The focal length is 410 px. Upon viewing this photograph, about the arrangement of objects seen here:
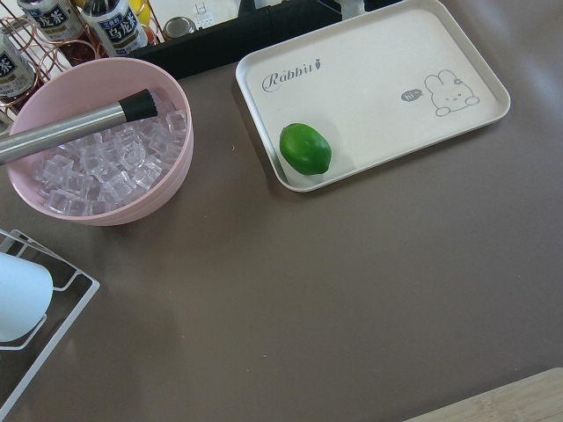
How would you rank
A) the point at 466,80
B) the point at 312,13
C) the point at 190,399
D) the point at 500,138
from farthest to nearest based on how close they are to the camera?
the point at 312,13, the point at 466,80, the point at 500,138, the point at 190,399

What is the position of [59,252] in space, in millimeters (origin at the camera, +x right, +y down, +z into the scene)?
(-267, 47, 490)

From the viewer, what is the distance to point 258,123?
530 mm

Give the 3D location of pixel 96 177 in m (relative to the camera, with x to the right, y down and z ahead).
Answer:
(-0.203, -0.040, 0.448)

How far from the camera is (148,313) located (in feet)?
1.490

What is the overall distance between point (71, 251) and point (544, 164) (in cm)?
57.3

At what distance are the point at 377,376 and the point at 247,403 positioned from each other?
0.439 feet

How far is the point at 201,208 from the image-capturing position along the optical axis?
1.632ft

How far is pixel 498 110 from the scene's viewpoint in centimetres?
51.4

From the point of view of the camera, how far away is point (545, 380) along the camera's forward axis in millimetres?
386

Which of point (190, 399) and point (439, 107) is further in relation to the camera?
point (439, 107)

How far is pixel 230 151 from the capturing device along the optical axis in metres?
0.525

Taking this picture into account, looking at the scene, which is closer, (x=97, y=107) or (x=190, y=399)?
(x=190, y=399)

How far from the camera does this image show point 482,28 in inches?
22.30

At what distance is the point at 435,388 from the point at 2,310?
0.403m

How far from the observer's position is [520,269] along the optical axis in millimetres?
440

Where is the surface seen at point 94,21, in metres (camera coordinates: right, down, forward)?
(-0.240, -0.246, 0.523)

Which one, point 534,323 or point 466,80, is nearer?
point 534,323

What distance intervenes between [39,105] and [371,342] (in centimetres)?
45.2

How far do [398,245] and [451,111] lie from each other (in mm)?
195

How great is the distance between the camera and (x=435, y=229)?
46.5cm

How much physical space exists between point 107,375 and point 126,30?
1.423 feet

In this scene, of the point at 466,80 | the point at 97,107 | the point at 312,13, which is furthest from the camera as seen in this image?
the point at 312,13
